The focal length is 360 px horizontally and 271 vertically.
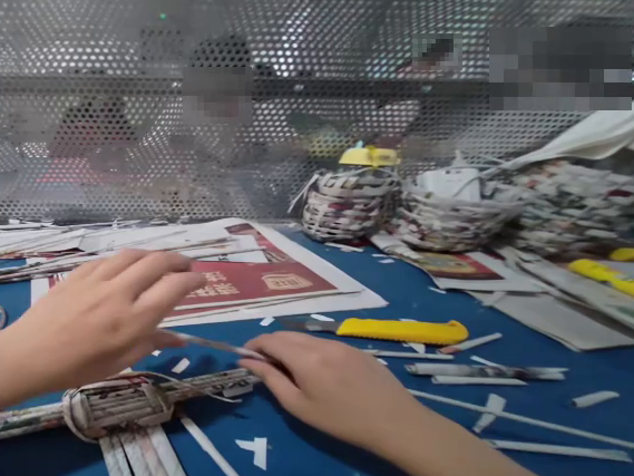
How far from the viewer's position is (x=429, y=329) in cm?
46.7

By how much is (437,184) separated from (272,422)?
0.58 metres

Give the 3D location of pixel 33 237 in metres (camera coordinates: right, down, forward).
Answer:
(-0.393, -0.019, 0.445)

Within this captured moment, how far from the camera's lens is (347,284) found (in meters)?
0.54

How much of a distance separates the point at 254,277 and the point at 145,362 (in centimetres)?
23.7

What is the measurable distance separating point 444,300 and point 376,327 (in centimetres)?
14.8

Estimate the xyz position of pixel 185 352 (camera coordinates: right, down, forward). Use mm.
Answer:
(-106, 139, 321)

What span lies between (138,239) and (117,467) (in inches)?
17.07

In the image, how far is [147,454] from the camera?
0.650ft

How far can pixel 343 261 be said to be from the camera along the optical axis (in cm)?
63.1

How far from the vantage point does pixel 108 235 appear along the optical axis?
1.686ft

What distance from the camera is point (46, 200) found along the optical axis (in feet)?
1.97

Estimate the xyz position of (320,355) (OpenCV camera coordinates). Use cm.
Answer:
(0.5, 9.2, 23.9)

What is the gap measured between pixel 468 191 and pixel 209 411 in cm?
62.1

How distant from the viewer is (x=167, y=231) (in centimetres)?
59.2

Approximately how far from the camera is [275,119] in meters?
1.70

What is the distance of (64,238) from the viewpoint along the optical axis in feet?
1.53
